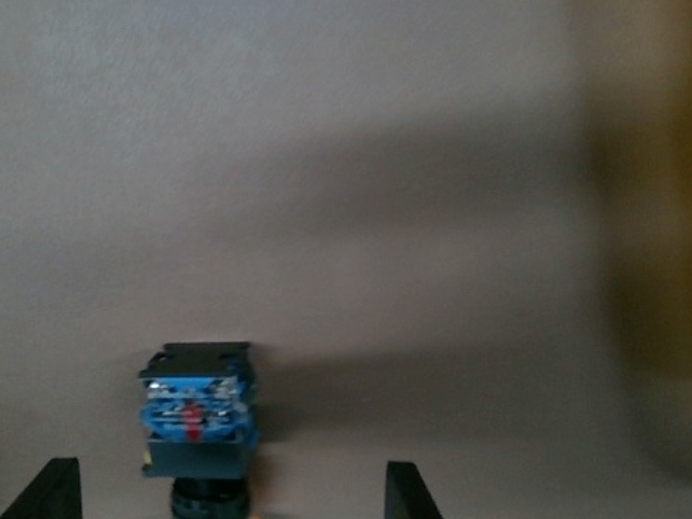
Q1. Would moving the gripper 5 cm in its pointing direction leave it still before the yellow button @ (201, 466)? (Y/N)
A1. N

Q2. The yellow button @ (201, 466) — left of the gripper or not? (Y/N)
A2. Y

